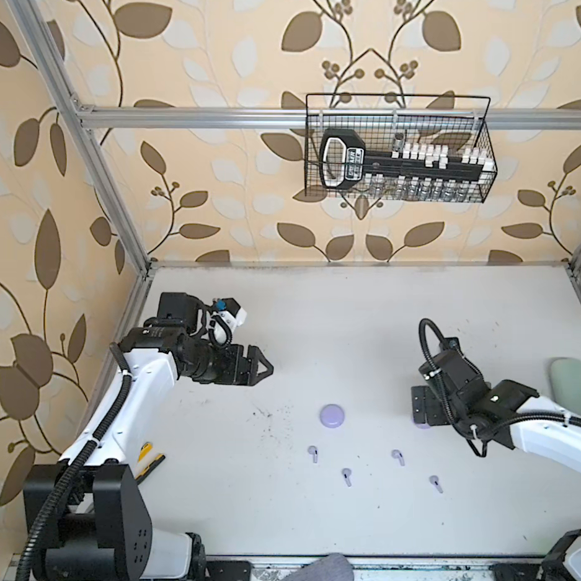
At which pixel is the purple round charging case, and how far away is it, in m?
(332, 415), 0.941 m
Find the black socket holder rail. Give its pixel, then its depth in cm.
(346, 161), 85.0 cm
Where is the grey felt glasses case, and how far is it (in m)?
(324, 579), 0.728 m
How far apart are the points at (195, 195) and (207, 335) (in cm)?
49.6
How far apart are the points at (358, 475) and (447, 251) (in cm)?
64.7
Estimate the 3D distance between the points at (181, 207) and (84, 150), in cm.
23.7
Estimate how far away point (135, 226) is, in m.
1.177
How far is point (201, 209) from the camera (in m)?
1.126
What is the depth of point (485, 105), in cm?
89.1
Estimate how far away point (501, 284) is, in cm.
120.8
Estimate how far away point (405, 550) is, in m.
0.787
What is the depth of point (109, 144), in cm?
100.1
